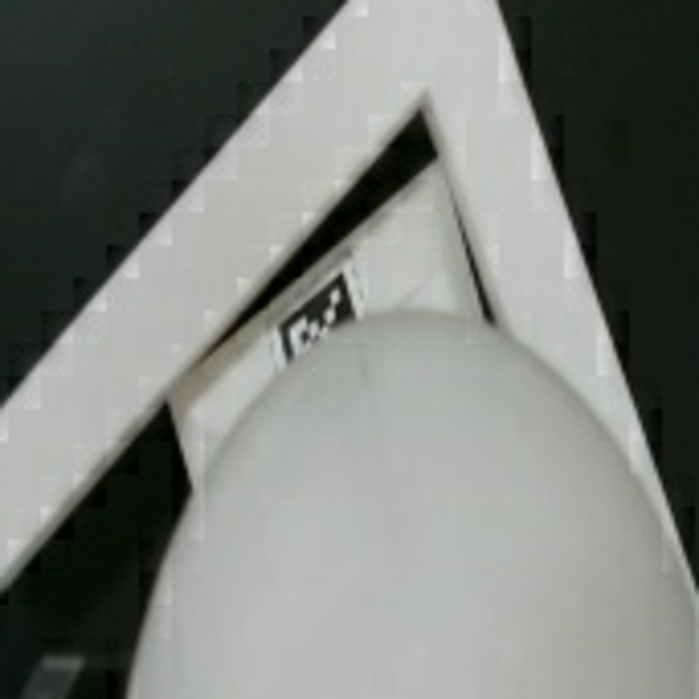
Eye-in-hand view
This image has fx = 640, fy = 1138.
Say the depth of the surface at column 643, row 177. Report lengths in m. Somewhere near 0.189 m.
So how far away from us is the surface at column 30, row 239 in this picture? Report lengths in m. The surface at column 30, row 239 sits about 0.202 m away.
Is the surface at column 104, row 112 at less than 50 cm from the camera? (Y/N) Y
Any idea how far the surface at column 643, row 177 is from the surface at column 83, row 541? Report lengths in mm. Roughly 182 mm in a straight line.
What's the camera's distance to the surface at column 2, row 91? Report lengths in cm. That's 20.0 cm.
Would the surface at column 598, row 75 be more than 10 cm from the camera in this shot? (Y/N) Y
